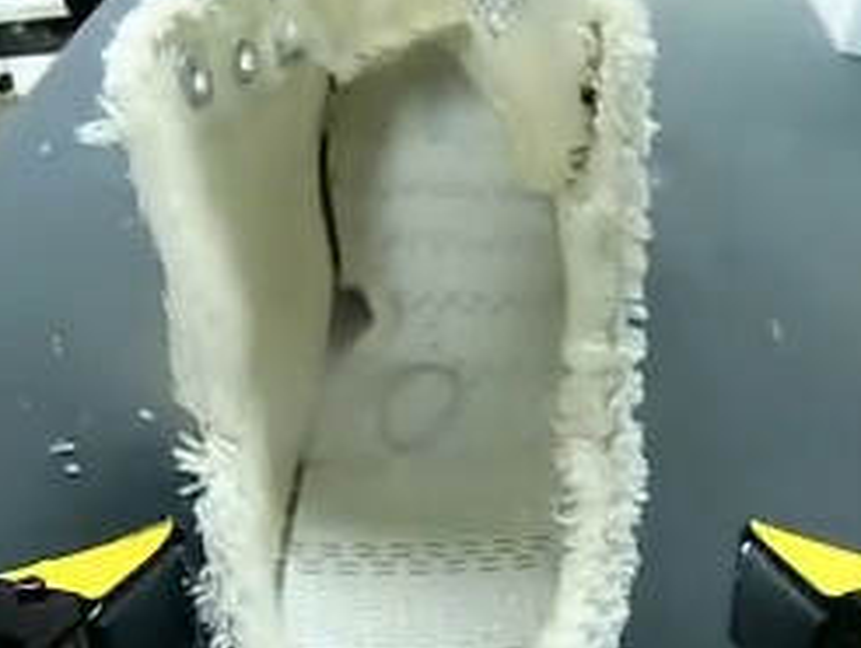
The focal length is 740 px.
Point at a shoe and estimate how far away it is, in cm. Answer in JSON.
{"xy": [383, 124], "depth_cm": 17.9}
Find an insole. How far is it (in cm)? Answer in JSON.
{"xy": [421, 544], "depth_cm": 14.7}
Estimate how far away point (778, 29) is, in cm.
33.4
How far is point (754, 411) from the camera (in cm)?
18.7
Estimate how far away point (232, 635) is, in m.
0.102
